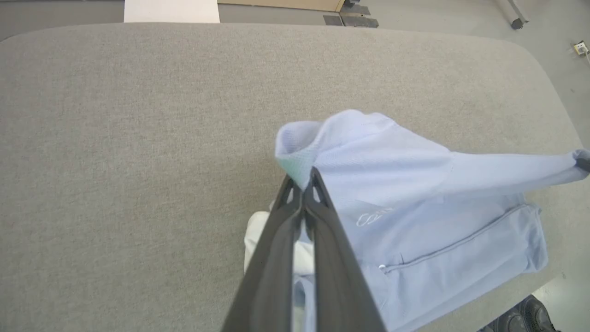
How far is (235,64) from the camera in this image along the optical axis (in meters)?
0.281

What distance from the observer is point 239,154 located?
0.808 feet

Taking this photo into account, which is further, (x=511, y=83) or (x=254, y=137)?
(x=511, y=83)

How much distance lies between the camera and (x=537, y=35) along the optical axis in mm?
1164

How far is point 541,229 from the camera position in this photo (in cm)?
31.4

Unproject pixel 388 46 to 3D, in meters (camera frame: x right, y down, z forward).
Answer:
(0.155, -0.182, 0.367)

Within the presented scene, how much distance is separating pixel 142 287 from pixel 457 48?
600 mm

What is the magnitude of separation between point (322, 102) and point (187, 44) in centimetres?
18.3

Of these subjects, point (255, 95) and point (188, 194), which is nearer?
point (188, 194)

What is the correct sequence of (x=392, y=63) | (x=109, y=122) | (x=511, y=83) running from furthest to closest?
(x=511, y=83) > (x=392, y=63) > (x=109, y=122)

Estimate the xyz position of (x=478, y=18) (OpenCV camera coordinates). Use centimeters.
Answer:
(88.0, -66.4, 103.4)

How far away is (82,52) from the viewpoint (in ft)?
0.808

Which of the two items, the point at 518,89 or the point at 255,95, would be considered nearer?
the point at 255,95

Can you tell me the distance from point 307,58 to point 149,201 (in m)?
0.257

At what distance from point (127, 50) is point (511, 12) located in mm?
1775

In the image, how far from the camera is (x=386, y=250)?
254mm

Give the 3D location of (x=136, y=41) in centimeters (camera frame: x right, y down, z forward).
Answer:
(-18.8, -14.0, 26.4)

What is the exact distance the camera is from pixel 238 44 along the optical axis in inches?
11.51

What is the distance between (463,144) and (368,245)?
0.241 metres

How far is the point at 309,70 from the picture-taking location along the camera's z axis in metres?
0.306

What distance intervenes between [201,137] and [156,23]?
16.9 cm

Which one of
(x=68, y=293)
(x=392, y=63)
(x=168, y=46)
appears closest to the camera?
(x=68, y=293)

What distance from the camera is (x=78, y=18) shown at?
57.6 centimetres
